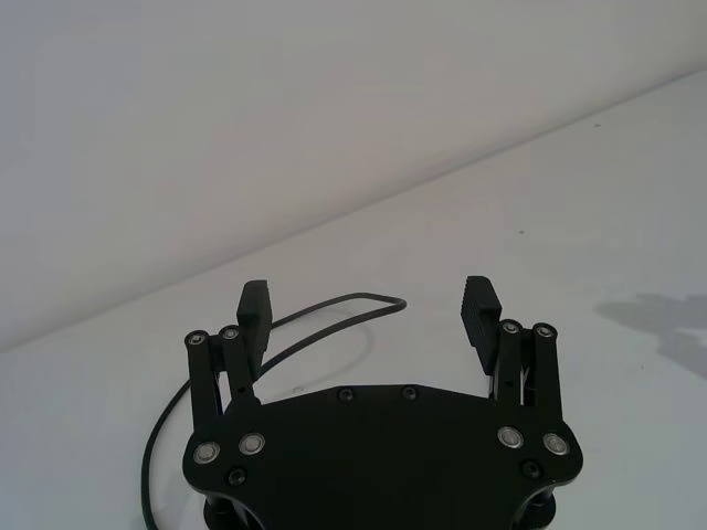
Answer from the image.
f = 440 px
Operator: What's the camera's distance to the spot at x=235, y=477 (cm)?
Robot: 10.5 centimeters.
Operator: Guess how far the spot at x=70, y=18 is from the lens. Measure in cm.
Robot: 40.5 centimeters.
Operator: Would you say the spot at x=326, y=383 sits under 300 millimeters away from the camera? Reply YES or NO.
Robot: NO.
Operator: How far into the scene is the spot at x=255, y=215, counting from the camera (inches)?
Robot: 21.8 inches.
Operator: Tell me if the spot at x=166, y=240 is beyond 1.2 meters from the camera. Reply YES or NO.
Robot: NO.
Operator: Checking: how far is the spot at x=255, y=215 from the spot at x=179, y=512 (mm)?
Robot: 339 millimeters.
